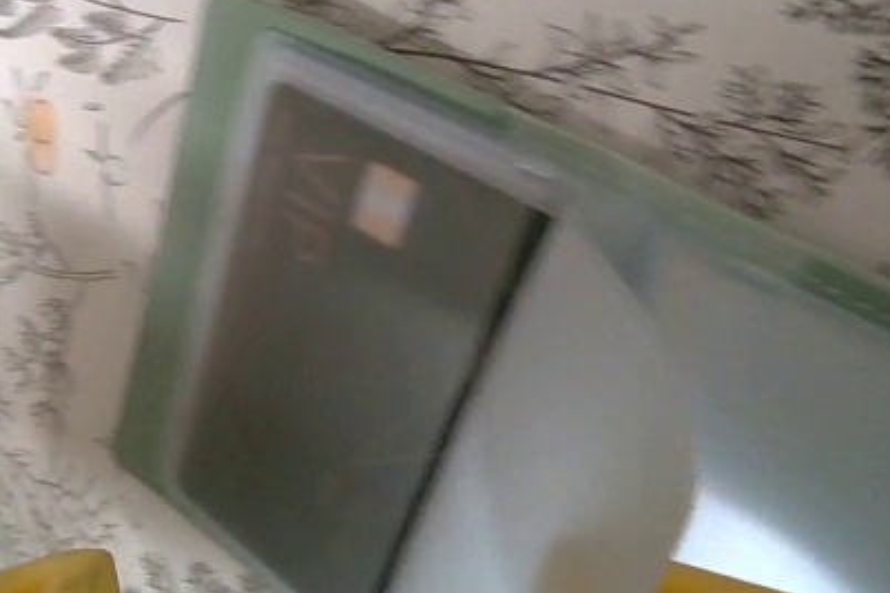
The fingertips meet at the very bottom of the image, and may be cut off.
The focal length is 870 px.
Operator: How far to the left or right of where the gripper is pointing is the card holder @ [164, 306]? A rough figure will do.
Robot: 3 centimeters to the left
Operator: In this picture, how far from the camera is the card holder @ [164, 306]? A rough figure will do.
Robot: 17 centimeters
